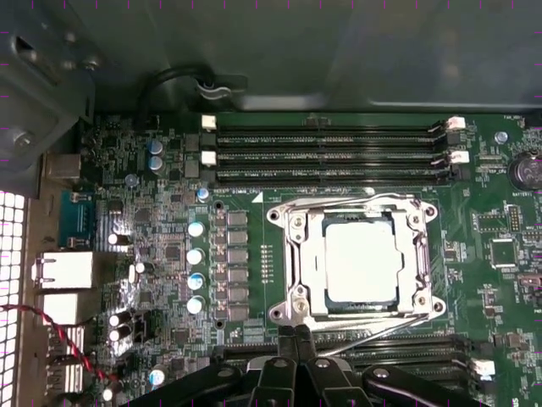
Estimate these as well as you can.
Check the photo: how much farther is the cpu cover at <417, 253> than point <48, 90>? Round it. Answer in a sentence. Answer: I'd say 0.07m.
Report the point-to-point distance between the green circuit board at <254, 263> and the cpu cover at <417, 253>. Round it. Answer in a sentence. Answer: It's about 0.09m.
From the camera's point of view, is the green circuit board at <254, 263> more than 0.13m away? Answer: Yes
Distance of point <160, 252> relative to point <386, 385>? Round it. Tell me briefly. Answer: About 0.13m.
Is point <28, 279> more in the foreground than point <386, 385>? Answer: No
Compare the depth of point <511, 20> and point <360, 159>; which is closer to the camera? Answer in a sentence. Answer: Point <511, 20> is closer.
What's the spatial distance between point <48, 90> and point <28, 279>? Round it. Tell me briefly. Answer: Somewhere around 0.09m.
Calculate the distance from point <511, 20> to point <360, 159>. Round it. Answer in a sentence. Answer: It's about 0.09m.
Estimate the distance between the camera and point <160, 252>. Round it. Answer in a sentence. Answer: It's 0.19m away.
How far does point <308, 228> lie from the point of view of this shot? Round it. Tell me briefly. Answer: 0.19m from the camera.
